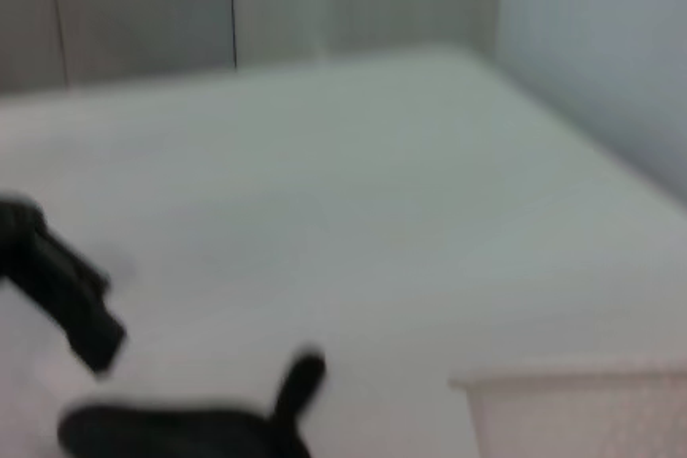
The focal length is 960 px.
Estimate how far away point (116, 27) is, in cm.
190.5
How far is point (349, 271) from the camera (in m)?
0.55
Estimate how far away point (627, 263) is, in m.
0.57
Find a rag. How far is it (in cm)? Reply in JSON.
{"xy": [186, 447], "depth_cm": 37.7}
